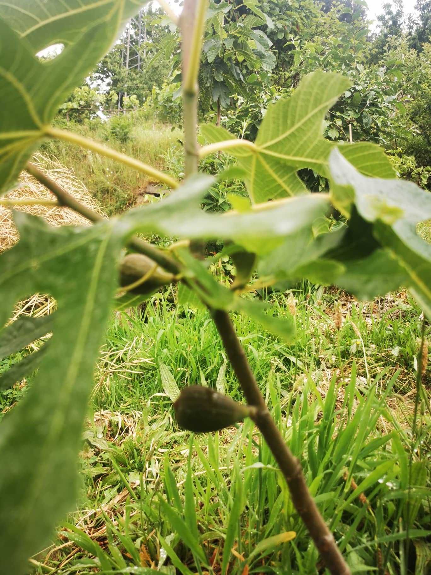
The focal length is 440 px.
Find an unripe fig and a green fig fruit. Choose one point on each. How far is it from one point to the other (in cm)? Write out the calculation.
Unripe fig: at (207, 410), depth ~ 29.0 cm
Green fig fruit: at (139, 271), depth ~ 26.6 cm
Gap across the image ~ 9.9 cm
Depth gap = 29.0 - 26.6 = 2.4 cm
Straight-line distance = sqrt(gap across the image**2 + depth gap**2) = sqrt(9.9**2 + 2.4**2) = 10.2 cm
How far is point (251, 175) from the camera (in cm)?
36.6
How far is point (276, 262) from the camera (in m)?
0.237
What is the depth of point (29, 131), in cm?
26.8
